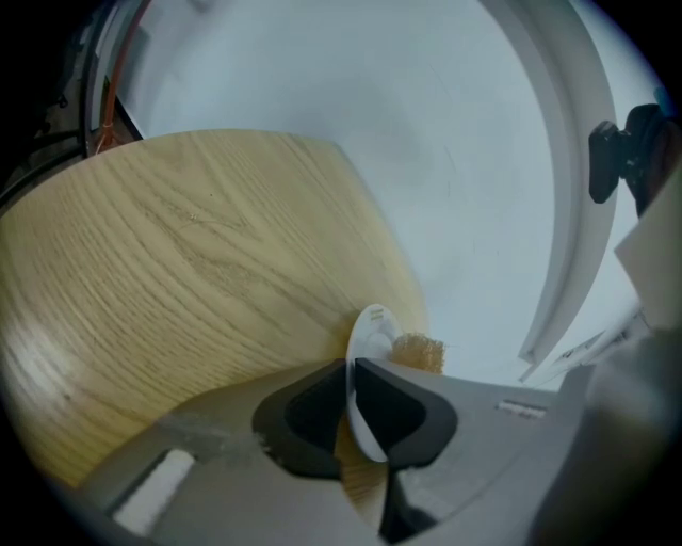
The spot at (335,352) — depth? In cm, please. 12.8 centimeters
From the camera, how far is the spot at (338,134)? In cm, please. 32.4 centimeters
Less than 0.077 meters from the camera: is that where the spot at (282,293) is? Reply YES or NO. NO
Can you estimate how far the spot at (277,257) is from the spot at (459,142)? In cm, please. 47.8 centimeters
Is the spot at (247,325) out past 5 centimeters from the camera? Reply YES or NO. YES
